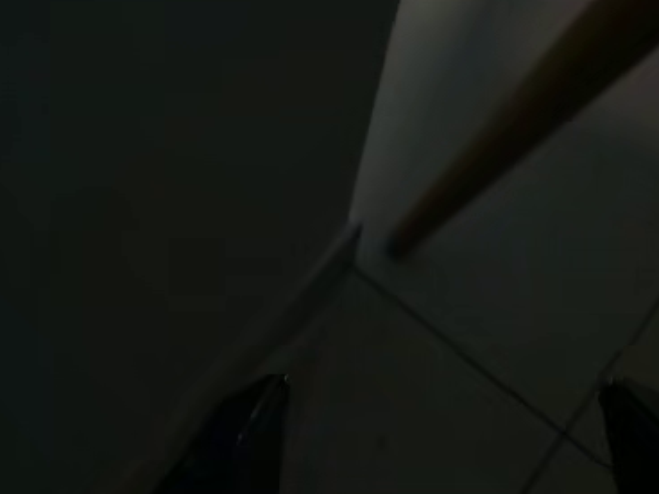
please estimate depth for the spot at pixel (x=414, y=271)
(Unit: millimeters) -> 785 mm
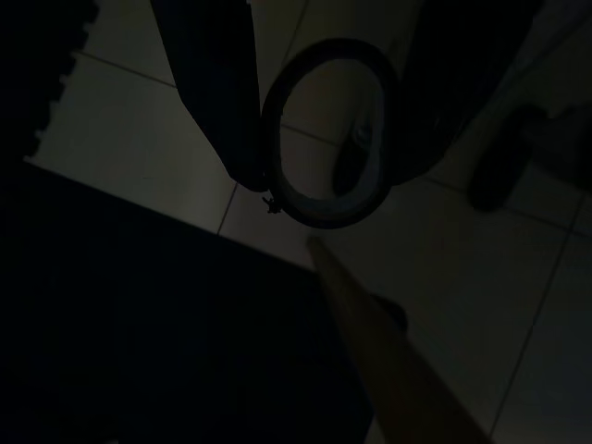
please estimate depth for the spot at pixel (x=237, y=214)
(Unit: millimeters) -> 688 mm
